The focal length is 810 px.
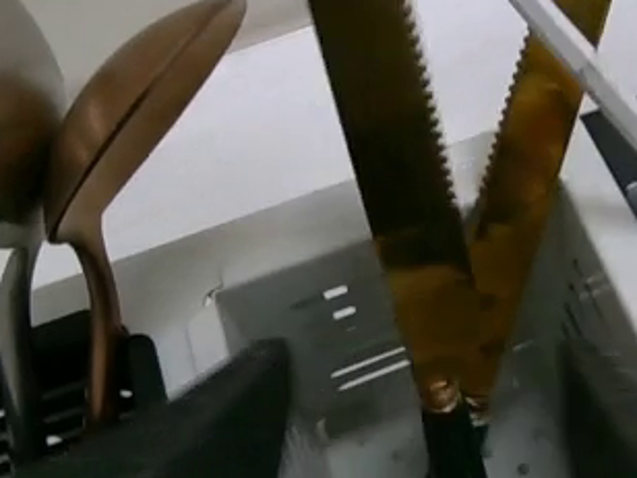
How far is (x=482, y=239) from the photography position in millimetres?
162

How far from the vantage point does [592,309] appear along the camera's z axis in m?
0.164

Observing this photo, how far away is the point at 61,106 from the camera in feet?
0.482

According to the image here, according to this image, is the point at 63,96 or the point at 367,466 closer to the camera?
the point at 63,96

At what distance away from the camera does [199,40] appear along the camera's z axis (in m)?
0.135

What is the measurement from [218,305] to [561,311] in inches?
3.09

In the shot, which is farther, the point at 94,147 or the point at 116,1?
the point at 116,1

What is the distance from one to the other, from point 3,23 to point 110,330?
56 mm

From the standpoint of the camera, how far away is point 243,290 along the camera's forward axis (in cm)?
16.6

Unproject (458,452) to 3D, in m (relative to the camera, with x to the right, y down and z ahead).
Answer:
(0.030, 0.046, 0.172)

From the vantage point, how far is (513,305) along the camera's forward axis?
0.166 meters

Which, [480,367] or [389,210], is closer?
[389,210]

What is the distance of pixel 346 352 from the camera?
0.199 meters

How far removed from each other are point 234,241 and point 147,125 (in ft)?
0.132

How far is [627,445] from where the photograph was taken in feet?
0.296

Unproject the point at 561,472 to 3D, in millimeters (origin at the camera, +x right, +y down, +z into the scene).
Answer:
(75, 73, 241)

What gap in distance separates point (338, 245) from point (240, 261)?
2.0 cm
